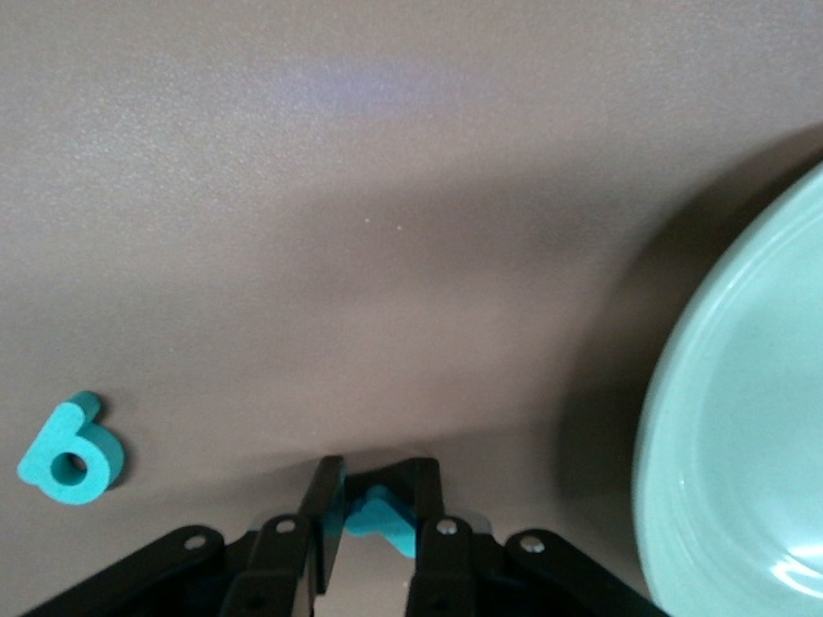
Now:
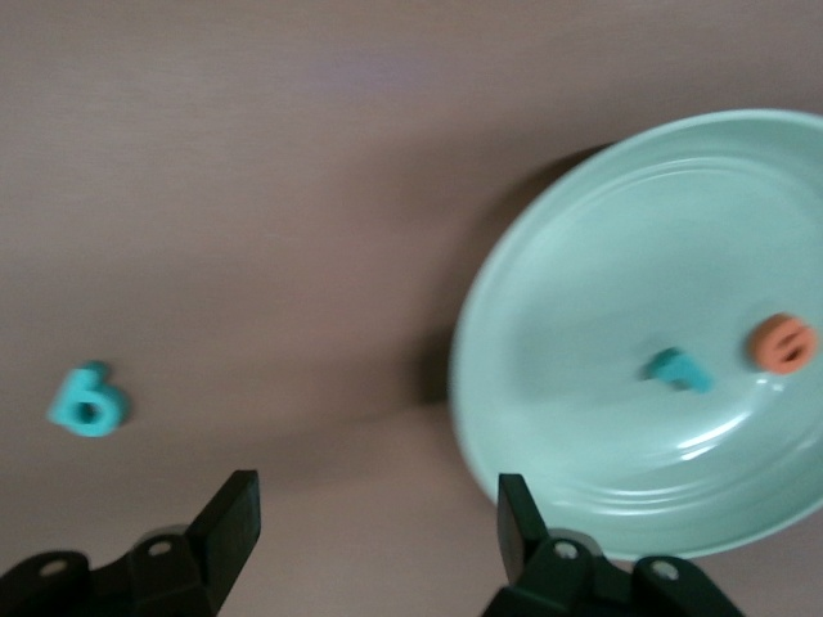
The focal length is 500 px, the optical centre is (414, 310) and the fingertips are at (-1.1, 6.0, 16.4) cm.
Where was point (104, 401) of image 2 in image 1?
[94, 452]
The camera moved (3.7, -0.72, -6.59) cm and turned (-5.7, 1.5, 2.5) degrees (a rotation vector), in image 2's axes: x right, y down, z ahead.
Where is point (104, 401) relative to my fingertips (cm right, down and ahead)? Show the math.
Match in image 1: (94, 452)
Lens distortion: small, but the point shifts too little to triangulate reliably
Estimated depth: about 21.7 cm
Right of the camera: about -13.6 cm
Down from the camera: about 4.0 cm
Offset = (right, down, depth) - fingertips = (-13.6, 4.0, 21.7) - (-1.1, 6.0, 16.4) = (-12.5, -2.0, 5.3) cm
Is that point where the fingertips would close? no
